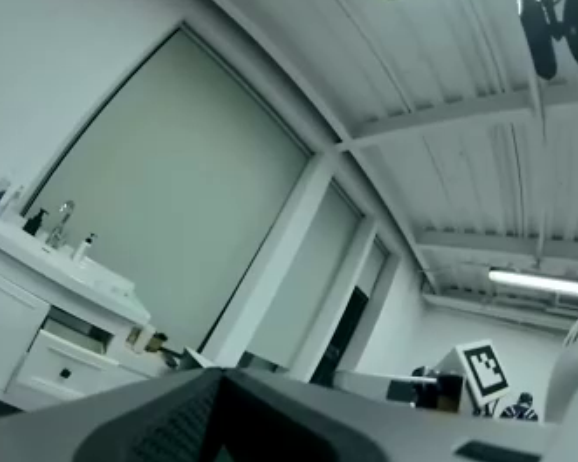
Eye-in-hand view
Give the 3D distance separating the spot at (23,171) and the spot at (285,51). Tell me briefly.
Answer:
Straight line: 191 cm.
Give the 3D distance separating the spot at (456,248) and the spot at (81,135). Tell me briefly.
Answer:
Straight line: 370 cm.
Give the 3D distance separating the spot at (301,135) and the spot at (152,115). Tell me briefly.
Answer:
Straight line: 129 cm.
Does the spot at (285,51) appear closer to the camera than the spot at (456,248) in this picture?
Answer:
yep
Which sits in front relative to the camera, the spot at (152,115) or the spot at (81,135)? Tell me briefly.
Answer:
Looks like the spot at (81,135).
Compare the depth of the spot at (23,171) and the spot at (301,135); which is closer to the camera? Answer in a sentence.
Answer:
The spot at (23,171) is the nearer one.
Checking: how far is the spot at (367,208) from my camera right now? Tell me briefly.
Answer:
Roughly 295 cm.
